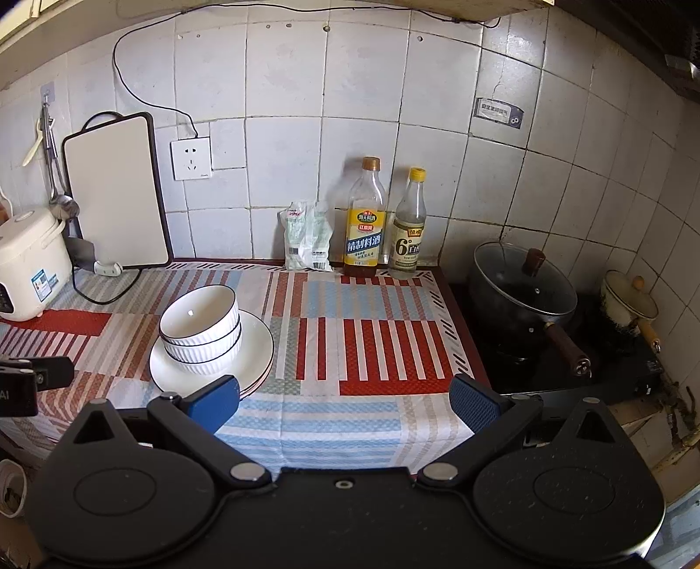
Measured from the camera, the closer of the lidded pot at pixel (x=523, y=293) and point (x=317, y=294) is the lidded pot at pixel (x=523, y=293).
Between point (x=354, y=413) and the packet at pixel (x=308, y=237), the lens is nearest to point (x=354, y=413).
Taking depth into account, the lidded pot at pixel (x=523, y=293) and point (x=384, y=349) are 28 cm apart.
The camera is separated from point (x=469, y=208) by 69 cm.
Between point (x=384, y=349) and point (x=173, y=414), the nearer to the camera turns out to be point (x=173, y=414).
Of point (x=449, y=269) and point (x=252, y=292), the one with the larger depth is point (x=449, y=269).
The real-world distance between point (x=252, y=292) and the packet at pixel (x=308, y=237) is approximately 17 cm.
